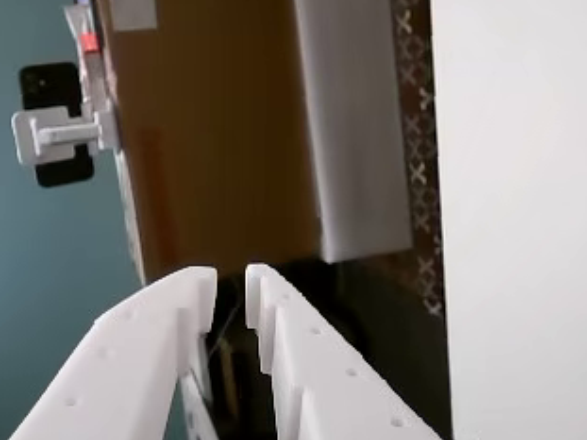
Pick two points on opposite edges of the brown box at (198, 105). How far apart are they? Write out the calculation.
Real span ≈ 25.0 cm
Edges: (118, 115), (300, 93)
Span in pixels = √((300 − 118)² + (115 − 93)²) = 183 px
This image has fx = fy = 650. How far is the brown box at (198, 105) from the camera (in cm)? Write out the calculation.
Depth = focal length × real span / span in pixels = 650 × 25.0 / 183 = 88.8 cm
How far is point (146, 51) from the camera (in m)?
0.843
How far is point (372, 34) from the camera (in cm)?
89.7
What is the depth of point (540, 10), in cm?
36.0
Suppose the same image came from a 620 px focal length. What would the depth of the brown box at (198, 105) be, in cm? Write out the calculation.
Depth = focal length × real span / span in pixels = 620 × 25.0 / 183 = 84.7 cm
